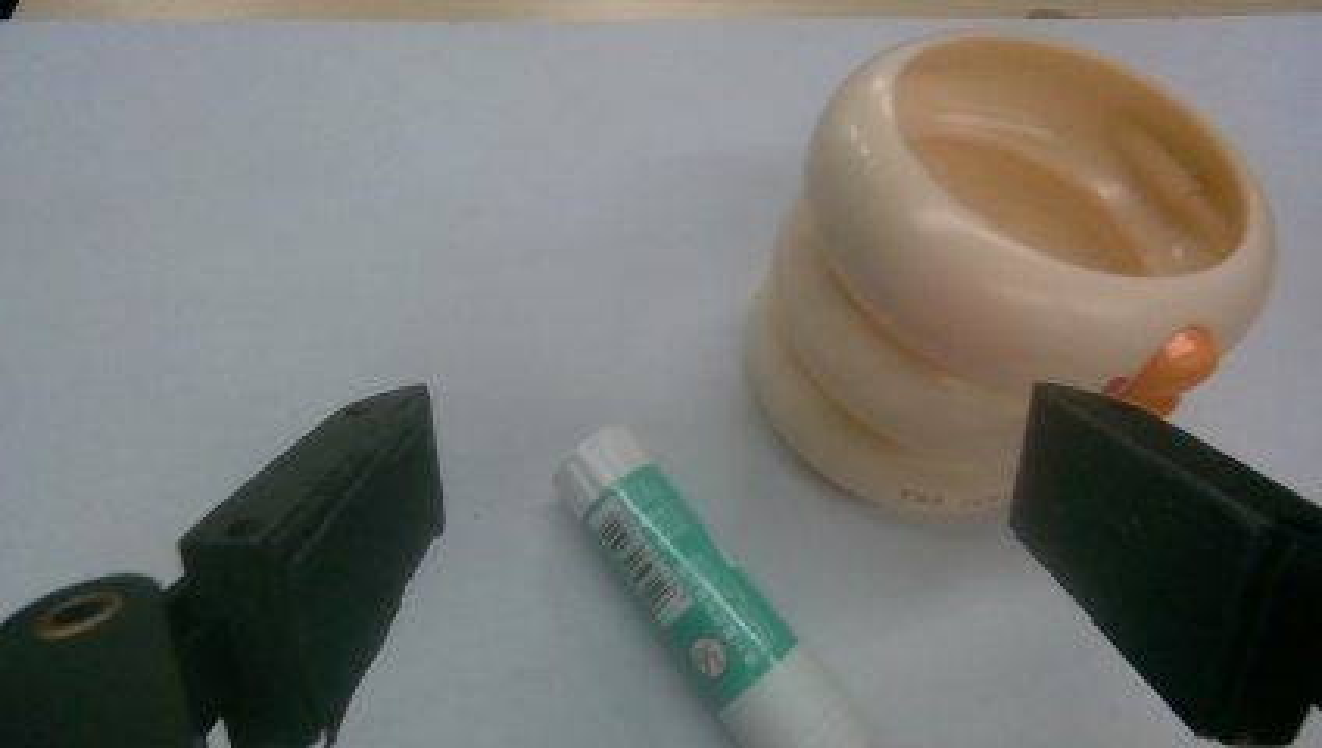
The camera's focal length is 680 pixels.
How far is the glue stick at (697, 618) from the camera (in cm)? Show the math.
Real size: about 2.3 cm
Endpoints: (671, 640), (746, 579)
Size in pixels = sqrt((746 - 671)^2 + (640 - 579)^2) = 97 px
Distance from the camera = focal length * real size / size in pixels = 680 * 2.3 / 97 = 16.1 cm
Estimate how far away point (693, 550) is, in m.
0.166
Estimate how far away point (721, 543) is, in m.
0.192
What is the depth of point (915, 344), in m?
0.146
